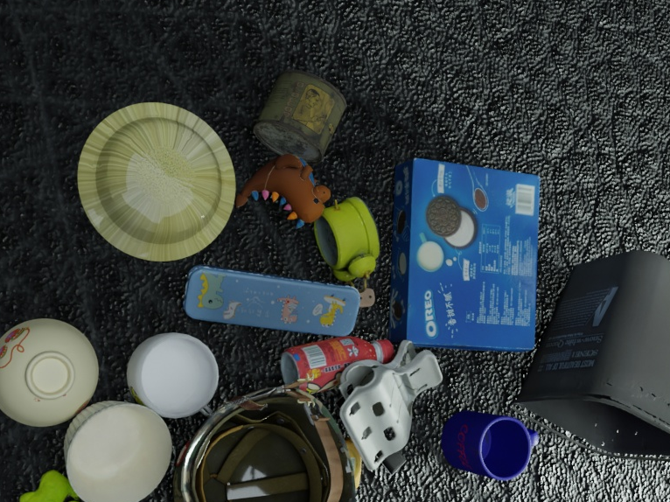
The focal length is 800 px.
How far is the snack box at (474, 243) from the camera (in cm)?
104.8
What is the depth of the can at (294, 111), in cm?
95.1
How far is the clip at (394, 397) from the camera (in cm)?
96.1
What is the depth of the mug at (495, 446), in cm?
103.7
